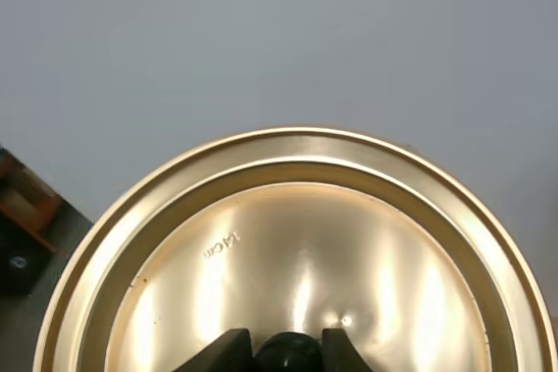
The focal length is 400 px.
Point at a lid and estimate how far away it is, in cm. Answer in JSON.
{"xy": [307, 230], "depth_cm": 14.6}
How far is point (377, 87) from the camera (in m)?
0.28
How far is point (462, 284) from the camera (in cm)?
14.0
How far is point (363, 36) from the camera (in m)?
0.26
